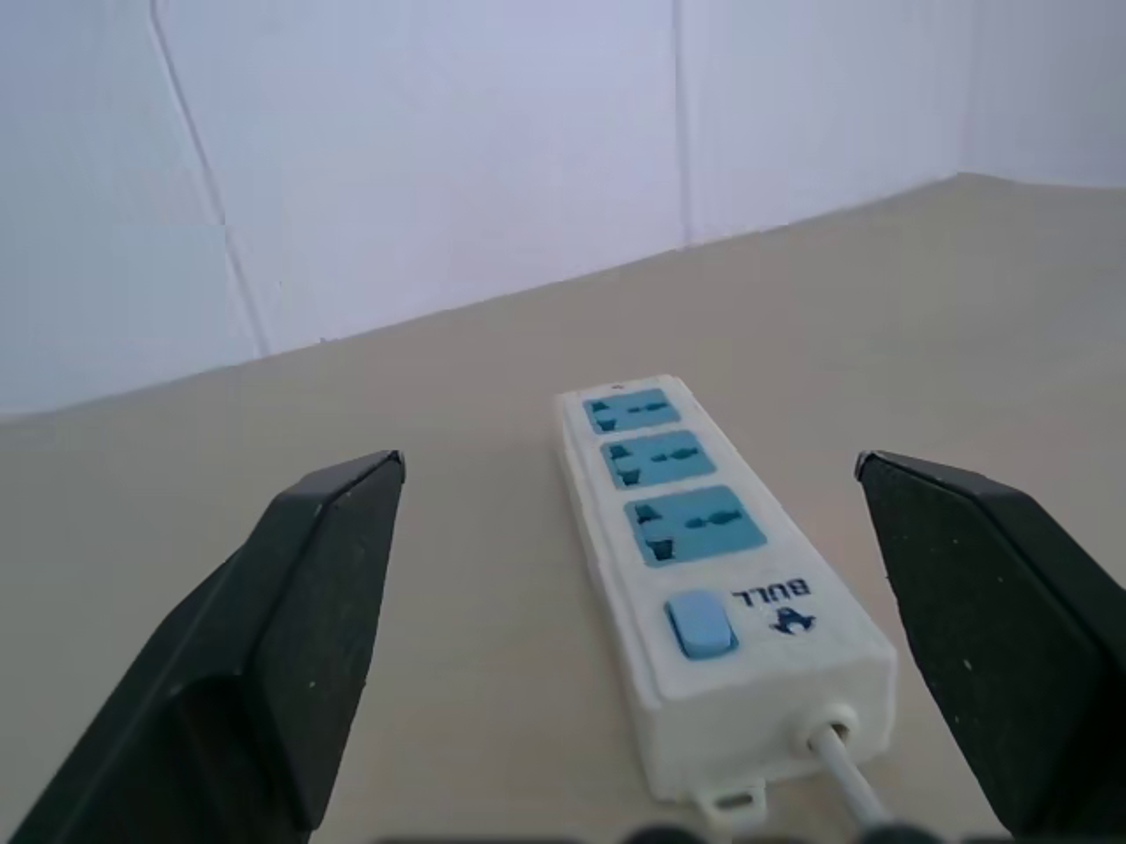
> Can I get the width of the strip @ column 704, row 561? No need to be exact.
My estimate is 2in.
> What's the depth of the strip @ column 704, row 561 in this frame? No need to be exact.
I'd estimate 7in.
